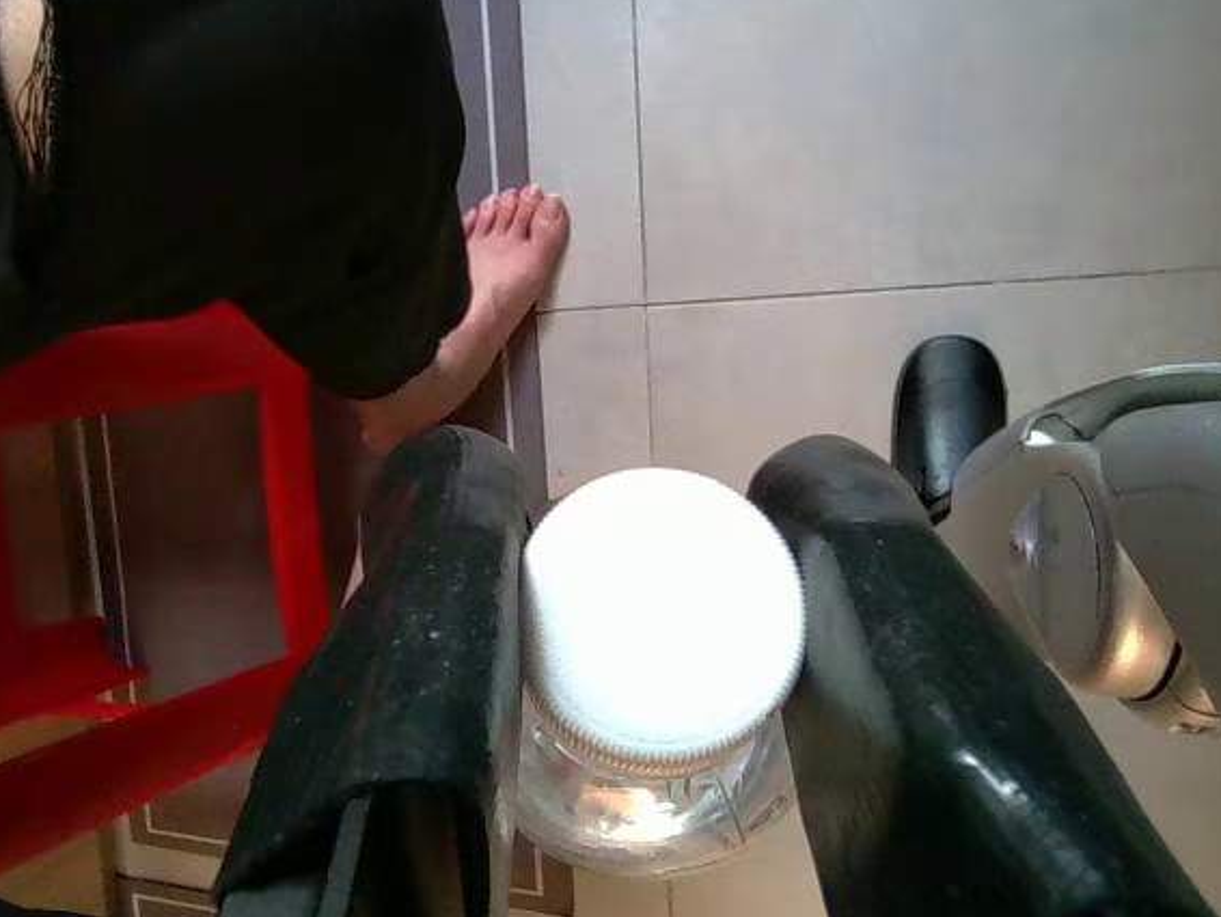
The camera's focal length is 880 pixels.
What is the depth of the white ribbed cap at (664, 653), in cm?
7.9
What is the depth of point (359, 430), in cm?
74.0
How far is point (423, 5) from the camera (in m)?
0.263
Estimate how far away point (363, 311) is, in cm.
34.8
